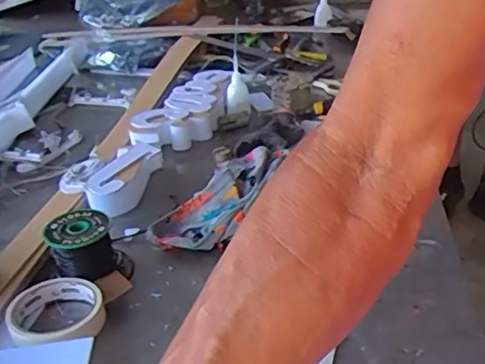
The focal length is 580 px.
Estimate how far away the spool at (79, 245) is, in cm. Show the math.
Edge pixels: (43, 241), (111, 241)
Actual span ≈ 7.4 cm
Span in the image = 111 - 43 = 68 px
Distance = focal length · actual span / span in the image = 580 · 7.4 / 68 = 63.1 cm
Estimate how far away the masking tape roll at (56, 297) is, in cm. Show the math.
Edge pixels: (4, 317), (104, 303)
Actual span ≈ 10.0 cm
Span in the image = √((104 - 4)² + (317 - 303)²) = 101 px
Distance = focal length · actual span / span in the image = 580 · 10.0 / 101 = 57.4 cm
